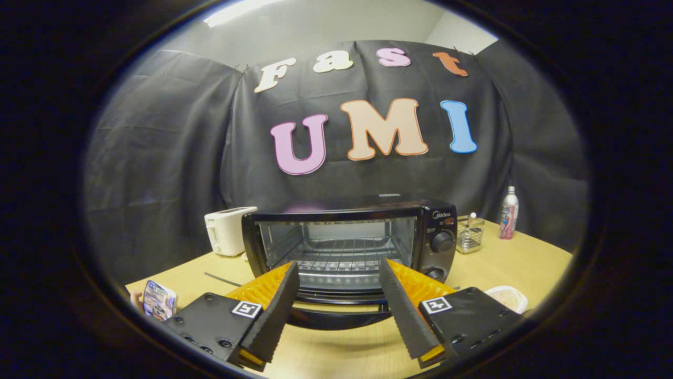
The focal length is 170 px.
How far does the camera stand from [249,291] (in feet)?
0.276

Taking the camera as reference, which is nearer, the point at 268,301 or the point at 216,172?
the point at 268,301

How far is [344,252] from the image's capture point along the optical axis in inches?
16.58

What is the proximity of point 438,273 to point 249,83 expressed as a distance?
1.421 metres

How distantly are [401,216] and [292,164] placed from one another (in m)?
0.662

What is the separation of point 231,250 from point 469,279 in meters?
0.673

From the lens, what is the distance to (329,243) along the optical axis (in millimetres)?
459

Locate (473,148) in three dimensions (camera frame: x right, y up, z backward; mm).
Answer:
(619, 255, -593)

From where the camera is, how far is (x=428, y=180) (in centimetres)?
66.9

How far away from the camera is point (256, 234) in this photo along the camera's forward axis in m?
0.260

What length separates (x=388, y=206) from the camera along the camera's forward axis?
0.785ft

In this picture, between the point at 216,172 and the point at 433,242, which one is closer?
the point at 433,242

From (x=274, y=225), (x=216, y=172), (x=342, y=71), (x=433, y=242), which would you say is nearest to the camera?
(x=433, y=242)

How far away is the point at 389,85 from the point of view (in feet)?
2.085

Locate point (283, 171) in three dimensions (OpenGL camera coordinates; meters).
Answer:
(-0.273, 0.138, -0.788)

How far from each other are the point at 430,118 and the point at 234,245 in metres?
0.967

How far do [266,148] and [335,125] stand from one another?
1.235 feet

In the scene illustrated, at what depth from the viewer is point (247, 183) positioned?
827 millimetres

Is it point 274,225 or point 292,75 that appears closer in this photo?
point 274,225

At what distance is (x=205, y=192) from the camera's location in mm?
742

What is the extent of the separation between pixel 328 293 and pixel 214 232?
438 mm

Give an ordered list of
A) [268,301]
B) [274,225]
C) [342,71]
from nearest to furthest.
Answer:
1. [268,301]
2. [274,225]
3. [342,71]

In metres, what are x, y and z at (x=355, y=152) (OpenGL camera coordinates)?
(0.061, 0.210, -0.701)
